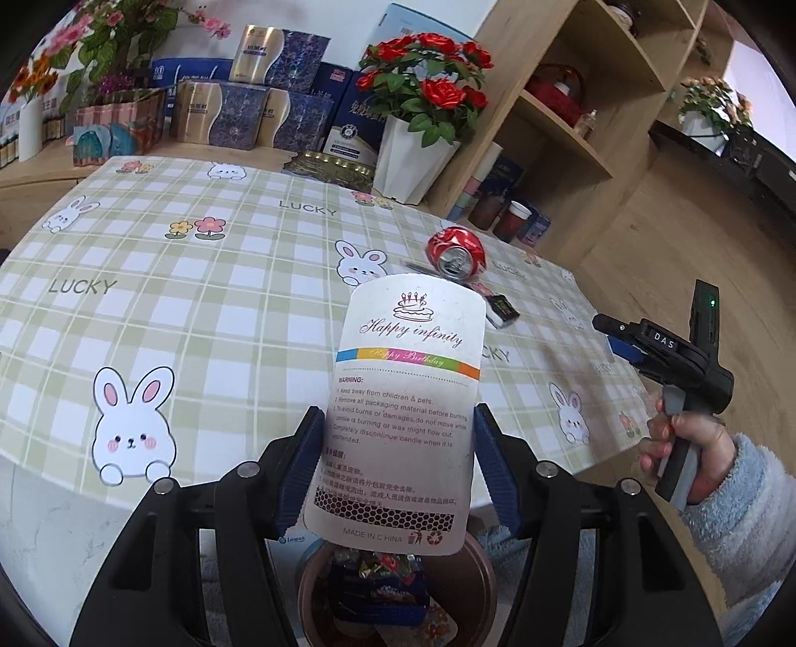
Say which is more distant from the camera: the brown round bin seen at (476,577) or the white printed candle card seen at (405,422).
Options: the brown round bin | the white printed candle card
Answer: the brown round bin
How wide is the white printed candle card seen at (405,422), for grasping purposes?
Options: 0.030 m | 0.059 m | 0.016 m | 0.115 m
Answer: 0.059 m
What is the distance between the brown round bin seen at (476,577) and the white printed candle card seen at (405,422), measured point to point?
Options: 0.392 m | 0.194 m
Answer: 0.392 m
